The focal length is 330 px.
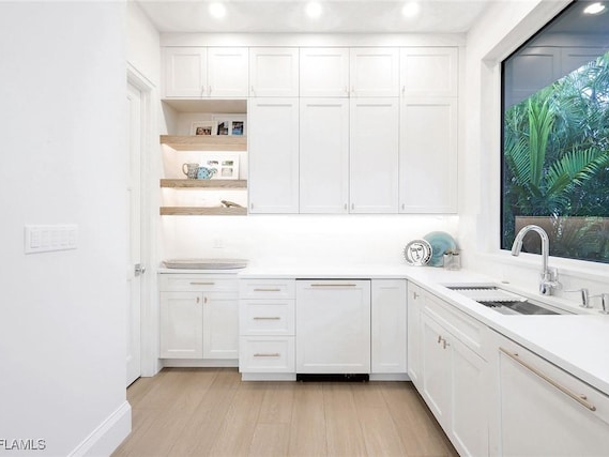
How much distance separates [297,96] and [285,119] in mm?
224

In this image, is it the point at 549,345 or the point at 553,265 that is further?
the point at 553,265

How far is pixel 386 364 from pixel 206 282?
5.43 ft

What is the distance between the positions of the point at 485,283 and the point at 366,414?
121 cm

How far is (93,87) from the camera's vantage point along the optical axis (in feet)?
5.70

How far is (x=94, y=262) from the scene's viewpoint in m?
1.73

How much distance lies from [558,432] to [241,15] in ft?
10.4

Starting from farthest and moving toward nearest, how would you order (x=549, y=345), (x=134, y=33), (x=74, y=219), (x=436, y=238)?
(x=436, y=238) > (x=134, y=33) > (x=74, y=219) > (x=549, y=345)

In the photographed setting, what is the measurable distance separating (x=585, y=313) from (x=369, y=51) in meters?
2.52

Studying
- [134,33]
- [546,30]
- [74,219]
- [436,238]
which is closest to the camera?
[74,219]

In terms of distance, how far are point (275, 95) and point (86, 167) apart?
5.68ft

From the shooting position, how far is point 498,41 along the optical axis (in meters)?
2.34

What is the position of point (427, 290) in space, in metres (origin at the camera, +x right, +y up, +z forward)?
(0.81, -0.41, 2.14)

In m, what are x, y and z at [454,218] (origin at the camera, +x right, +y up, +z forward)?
(1.44, 0.09, 3.12)

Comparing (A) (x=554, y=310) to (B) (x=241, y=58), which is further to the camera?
(B) (x=241, y=58)

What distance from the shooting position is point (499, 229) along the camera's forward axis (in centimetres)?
260

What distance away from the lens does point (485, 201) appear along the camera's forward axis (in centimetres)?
262

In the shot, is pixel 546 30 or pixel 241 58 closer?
pixel 546 30

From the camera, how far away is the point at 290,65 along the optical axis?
292 cm

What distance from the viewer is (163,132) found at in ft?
9.83

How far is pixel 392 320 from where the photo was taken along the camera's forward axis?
2.62m

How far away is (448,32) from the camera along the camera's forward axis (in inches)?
112

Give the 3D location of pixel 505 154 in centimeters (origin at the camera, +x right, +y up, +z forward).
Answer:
(156, 57, 251)
